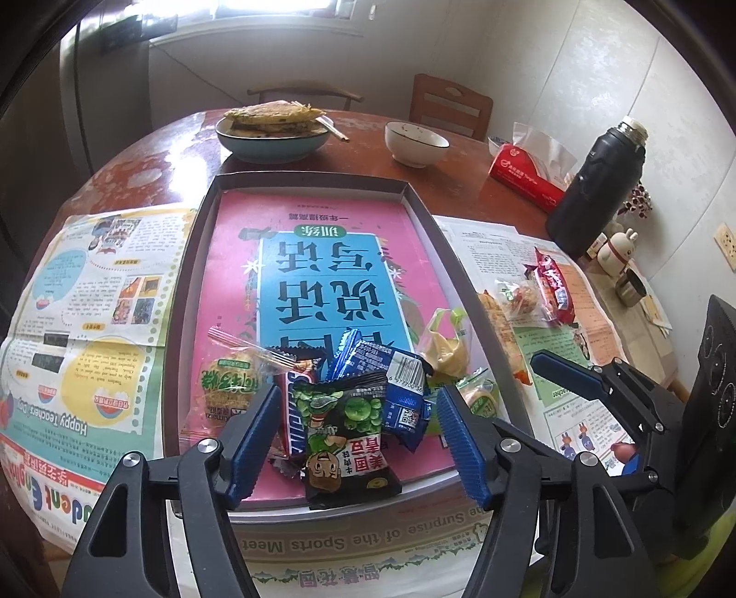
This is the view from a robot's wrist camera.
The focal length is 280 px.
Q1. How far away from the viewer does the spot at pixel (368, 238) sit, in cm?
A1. 27.6 cm.

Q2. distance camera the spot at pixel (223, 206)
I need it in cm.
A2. 25.0 cm.

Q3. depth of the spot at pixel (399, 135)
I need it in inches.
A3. 15.0 in.

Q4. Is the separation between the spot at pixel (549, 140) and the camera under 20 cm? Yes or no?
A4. No.

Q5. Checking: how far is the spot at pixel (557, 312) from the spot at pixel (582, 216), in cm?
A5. 23.3 cm.

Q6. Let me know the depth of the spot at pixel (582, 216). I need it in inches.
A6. 14.0 in.

